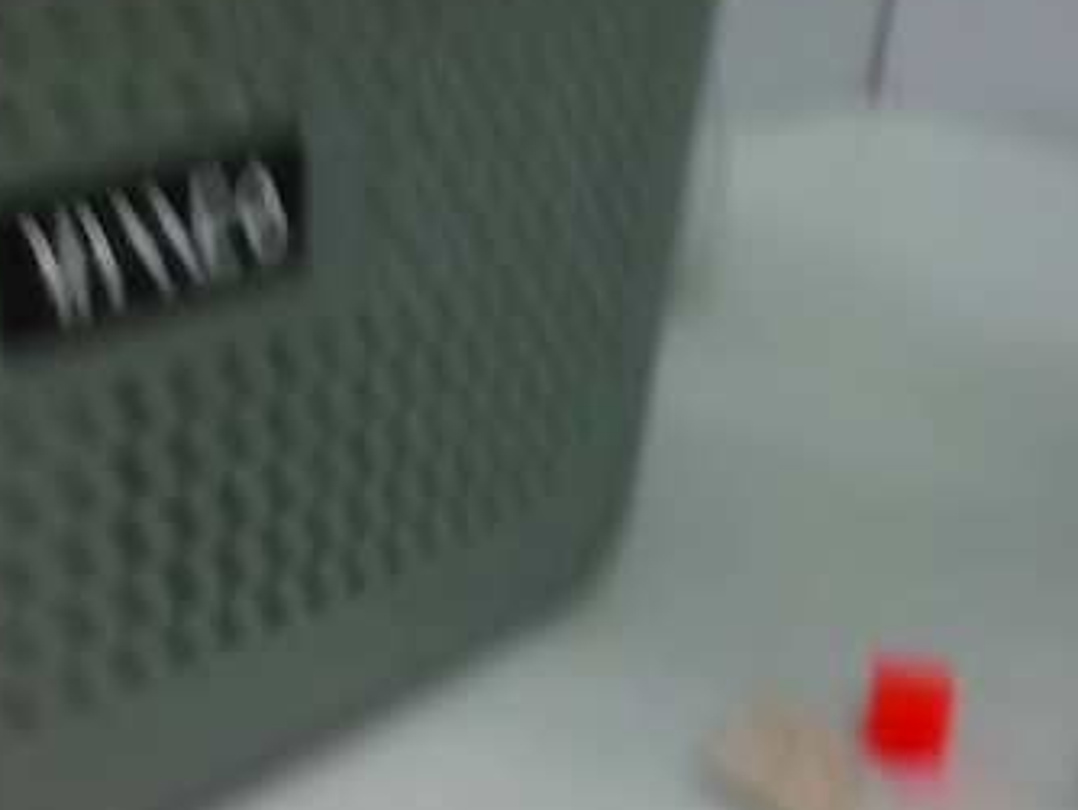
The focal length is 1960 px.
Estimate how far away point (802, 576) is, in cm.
45.5
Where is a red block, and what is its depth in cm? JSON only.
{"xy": [911, 685], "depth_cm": 38.1}
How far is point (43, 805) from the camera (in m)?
0.30
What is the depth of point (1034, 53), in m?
0.93
